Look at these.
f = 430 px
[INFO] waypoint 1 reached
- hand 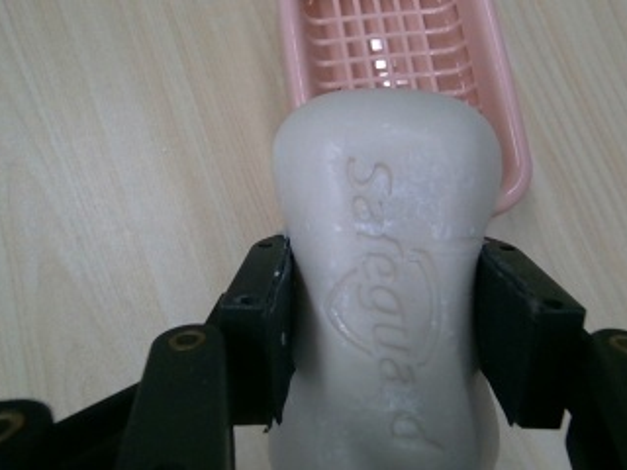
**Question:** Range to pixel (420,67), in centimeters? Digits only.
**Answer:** 18.8

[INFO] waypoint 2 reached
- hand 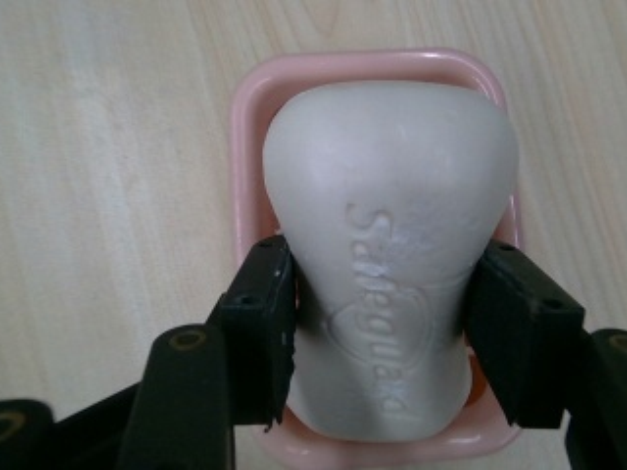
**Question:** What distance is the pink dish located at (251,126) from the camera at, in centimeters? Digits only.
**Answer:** 12.9

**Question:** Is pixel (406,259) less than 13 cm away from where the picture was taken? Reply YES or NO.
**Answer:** YES.

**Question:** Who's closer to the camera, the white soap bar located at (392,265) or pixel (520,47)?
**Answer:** white soap bar located at (392,265)

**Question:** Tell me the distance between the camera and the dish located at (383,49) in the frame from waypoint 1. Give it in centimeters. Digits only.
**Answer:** 18.9

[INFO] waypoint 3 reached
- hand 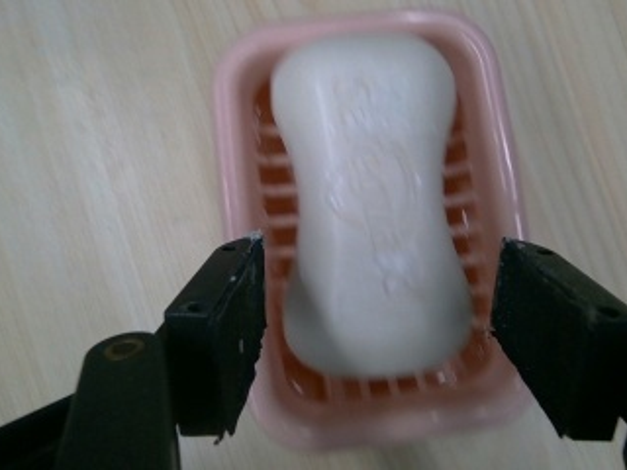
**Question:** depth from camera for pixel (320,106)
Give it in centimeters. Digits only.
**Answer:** 11.0

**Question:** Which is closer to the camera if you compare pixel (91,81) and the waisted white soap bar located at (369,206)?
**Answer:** waisted white soap bar located at (369,206)

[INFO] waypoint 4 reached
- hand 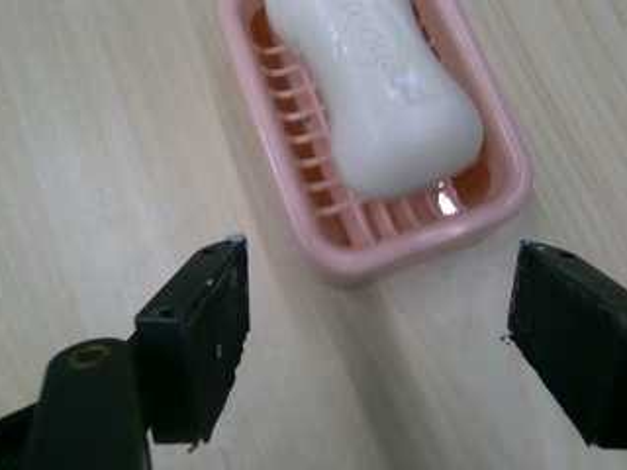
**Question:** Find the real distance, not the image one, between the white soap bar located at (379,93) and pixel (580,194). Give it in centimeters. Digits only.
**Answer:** 10.7

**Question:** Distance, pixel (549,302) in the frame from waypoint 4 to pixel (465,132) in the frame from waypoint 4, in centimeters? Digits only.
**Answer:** 6.4

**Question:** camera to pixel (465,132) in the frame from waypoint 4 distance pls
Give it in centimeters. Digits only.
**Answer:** 12.8

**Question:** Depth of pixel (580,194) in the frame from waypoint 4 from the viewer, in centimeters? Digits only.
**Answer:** 17.3

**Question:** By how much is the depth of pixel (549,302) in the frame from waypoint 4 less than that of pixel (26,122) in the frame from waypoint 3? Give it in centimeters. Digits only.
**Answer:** 7.3

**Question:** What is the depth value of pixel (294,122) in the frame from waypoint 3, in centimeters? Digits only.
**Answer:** 11.4

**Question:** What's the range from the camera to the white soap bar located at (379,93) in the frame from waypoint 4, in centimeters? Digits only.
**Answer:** 12.8

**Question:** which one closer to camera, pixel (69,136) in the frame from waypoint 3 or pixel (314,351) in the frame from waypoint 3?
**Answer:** pixel (314,351) in the frame from waypoint 3

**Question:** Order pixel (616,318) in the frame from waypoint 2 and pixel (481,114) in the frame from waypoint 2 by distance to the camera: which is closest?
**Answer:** pixel (481,114) in the frame from waypoint 2

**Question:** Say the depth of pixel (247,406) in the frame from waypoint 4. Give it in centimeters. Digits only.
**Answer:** 15.9

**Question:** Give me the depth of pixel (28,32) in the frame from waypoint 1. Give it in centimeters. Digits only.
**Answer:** 19.2

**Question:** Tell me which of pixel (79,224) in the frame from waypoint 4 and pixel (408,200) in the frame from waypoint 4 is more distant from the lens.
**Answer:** pixel (79,224) in the frame from waypoint 4

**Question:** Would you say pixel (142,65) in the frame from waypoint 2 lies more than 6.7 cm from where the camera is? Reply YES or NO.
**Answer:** YES.

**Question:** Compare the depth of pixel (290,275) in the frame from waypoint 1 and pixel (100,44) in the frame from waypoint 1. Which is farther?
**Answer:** pixel (100,44) in the frame from waypoint 1

